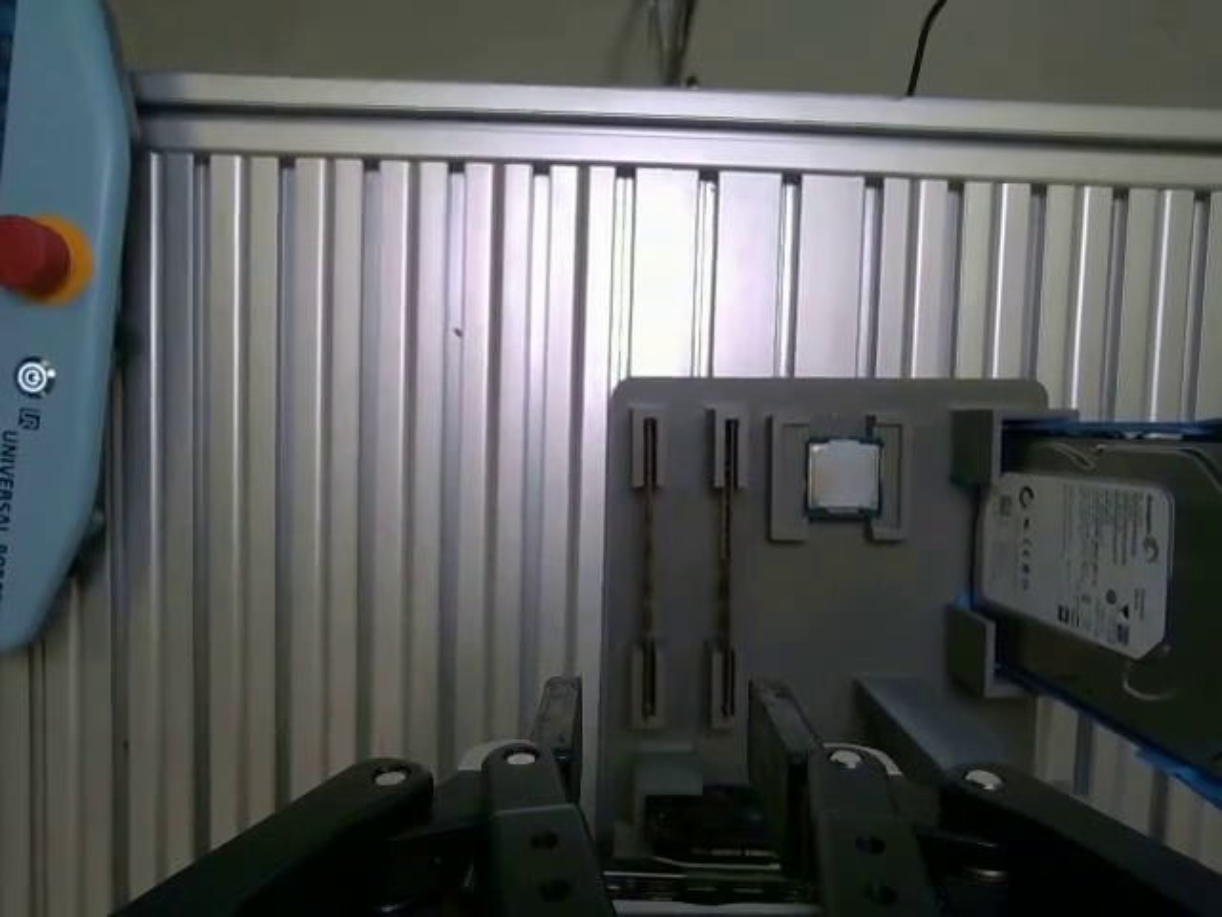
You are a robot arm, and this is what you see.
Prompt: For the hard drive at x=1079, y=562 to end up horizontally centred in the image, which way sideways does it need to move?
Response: Left

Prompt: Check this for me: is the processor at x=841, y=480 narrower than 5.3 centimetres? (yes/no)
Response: Yes

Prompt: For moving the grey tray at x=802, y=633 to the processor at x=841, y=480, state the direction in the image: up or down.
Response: Up

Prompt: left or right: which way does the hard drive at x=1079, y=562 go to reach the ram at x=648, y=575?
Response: Left

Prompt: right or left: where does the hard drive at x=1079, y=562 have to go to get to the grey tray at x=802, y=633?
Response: Left

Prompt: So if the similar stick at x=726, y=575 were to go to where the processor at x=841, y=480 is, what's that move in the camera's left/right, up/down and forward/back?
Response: Right 5.1 centimetres, up 4.5 centimetres and back 0.9 centimetres

